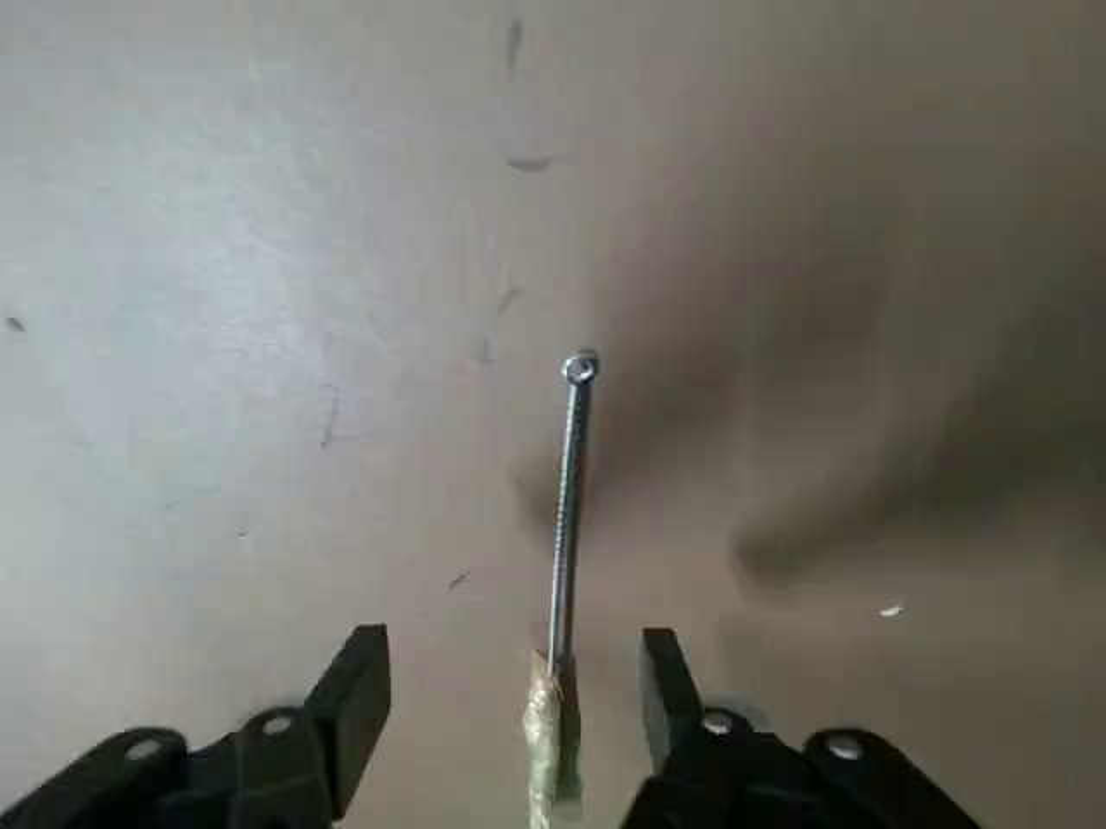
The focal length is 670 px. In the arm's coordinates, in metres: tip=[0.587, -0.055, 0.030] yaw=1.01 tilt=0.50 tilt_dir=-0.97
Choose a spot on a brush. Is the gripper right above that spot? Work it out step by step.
Brush: at (569, 520)
Going straight down, the gripper lands at: (545, 565)
Offset right in the picture ≈ 0.006 m
Offset up in the picture ≈ 0.018 m
Picture right, in the arm's axes = (cos(yaw), sin(yaw)) = (cos(1.01), sin(1.01)) = (0.532, 0.847)
Picture up, in the arm's axes = (-sin(yaw), cos(yaw)) = (-0.847, 0.532)
Move = offset right × picture right + offset up × picture up = 0.006 × (0.532, 0.847) + 0.018 × (-0.847, 0.532) = (-0.012, 0.015) m
New position = tip + move = (0.587, -0.055) + (-0.012, 0.015) = (0.575, -0.040) m
Distance to move = √((-0.012)² + 0.015²) = 0.019 m
Lined up (within 0.02 m)? 0.019 < 0.02, so yes
